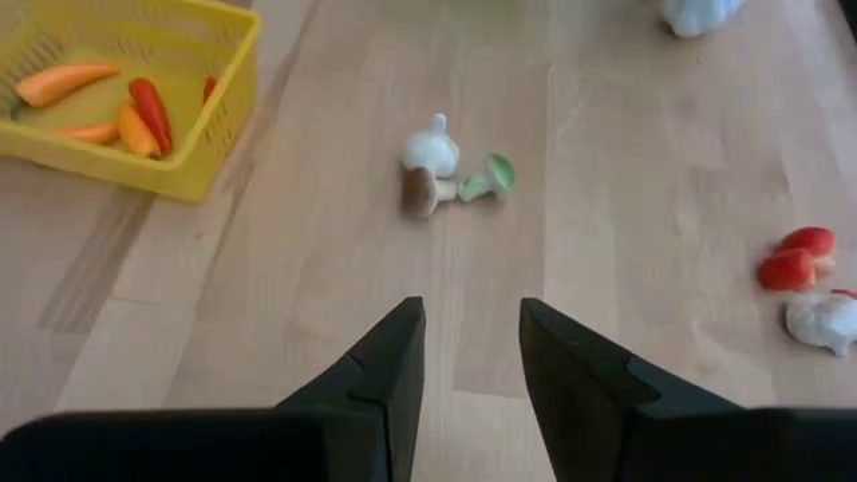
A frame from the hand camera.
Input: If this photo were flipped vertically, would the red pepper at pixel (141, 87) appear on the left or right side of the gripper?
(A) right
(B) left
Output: (B)
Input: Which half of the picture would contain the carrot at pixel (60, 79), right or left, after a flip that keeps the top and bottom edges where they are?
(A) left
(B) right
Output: (B)
